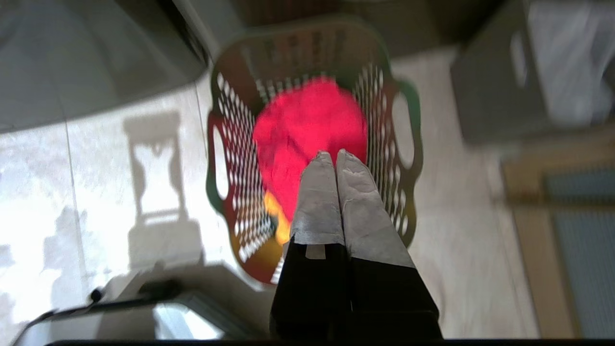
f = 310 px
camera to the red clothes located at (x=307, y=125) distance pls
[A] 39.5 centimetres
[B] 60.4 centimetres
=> B
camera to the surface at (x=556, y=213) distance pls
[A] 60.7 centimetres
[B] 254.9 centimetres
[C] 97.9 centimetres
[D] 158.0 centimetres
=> A
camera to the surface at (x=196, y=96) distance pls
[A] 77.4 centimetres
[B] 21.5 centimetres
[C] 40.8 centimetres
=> A
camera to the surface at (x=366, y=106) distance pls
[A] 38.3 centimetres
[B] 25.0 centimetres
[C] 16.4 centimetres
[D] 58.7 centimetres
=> D
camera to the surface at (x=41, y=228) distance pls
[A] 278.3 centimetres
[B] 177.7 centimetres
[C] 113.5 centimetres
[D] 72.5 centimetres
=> D
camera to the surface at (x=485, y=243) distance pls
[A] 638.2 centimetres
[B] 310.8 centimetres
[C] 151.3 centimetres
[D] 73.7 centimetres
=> D
